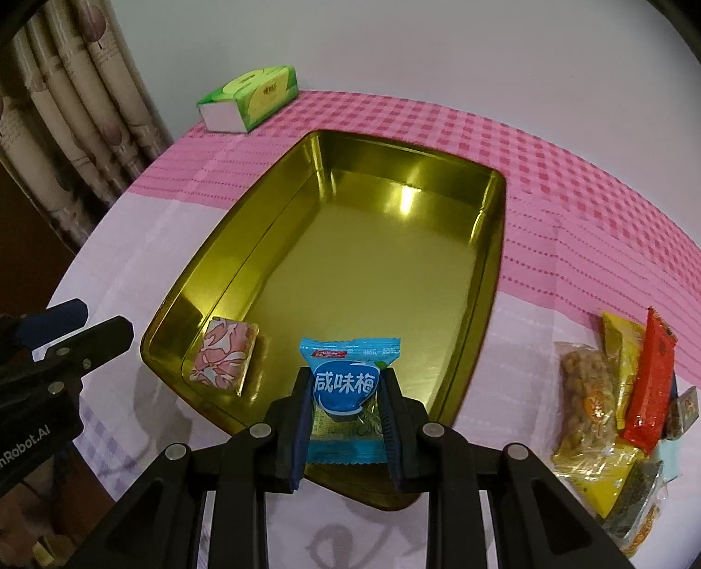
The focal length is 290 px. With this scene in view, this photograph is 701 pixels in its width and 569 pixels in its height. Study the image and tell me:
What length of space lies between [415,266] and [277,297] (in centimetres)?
10.2

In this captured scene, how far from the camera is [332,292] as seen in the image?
199mm

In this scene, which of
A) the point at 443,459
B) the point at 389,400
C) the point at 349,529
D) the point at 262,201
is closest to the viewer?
the point at 443,459

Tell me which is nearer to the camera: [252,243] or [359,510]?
[359,510]

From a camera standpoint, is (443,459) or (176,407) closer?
(443,459)

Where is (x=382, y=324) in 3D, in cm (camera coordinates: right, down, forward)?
(2.1, 2.6, 18.4)

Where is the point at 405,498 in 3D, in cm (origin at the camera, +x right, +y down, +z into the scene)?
(2.3, 8.8, 9.2)

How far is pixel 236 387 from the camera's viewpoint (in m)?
0.15

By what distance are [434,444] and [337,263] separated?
0.16 m

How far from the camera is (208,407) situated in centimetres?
13.0

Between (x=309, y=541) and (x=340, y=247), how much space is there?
0.21m

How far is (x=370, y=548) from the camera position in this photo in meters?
0.11

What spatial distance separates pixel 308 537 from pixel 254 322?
148 millimetres

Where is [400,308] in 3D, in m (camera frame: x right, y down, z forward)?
(0.033, 0.016, 0.189)

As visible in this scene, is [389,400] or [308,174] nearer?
[389,400]

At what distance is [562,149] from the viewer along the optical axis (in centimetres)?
29.4

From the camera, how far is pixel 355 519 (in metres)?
0.12

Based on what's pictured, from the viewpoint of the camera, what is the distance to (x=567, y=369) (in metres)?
0.15

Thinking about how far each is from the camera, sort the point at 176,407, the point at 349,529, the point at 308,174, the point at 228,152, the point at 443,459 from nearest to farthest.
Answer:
the point at 443,459, the point at 349,529, the point at 176,407, the point at 308,174, the point at 228,152

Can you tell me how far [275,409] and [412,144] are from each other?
0.21m

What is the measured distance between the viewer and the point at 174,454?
59 mm

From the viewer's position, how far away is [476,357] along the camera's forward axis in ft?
0.39

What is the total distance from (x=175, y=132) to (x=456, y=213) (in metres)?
0.82
